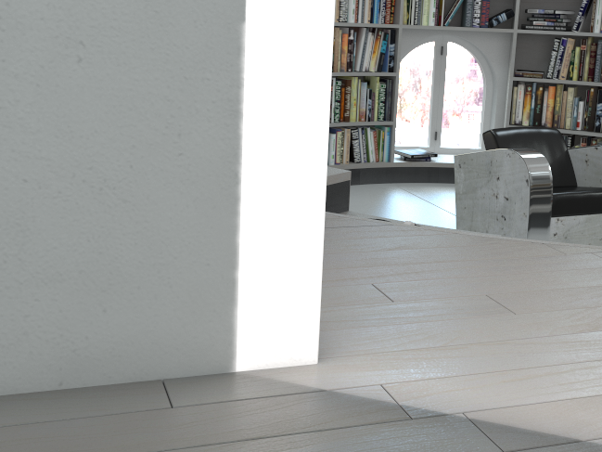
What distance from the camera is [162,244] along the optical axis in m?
1.43

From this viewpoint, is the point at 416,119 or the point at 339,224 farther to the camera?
the point at 416,119

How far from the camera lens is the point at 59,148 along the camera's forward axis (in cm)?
133

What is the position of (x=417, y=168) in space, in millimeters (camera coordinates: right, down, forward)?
(961, -474, 6747)

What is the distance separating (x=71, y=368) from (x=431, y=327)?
2.50 feet

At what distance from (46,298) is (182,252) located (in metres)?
0.24

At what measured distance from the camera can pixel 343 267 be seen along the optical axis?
2.17m

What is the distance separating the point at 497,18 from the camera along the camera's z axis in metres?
6.50

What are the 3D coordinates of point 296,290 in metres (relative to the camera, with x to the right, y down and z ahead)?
(-0.01, 0.12, 1.53)

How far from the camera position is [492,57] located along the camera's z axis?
6.87m

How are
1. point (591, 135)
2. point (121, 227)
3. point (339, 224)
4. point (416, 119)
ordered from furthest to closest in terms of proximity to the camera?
point (416, 119)
point (591, 135)
point (339, 224)
point (121, 227)

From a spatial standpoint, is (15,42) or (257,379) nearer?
(15,42)

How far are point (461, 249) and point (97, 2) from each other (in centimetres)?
141

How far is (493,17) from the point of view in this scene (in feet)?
21.7

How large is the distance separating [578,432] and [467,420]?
0.58 ft

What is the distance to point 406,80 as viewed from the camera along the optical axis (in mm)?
32771

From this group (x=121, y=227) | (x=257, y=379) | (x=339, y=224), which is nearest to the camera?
(x=121, y=227)

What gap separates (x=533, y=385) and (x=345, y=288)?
0.59 meters

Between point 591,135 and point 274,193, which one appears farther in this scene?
point 591,135

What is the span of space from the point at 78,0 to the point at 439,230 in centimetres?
156

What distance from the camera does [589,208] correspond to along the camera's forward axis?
4541 millimetres

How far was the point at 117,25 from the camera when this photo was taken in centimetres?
131

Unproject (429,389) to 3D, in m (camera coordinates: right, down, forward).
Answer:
(0.23, 0.29, 1.50)
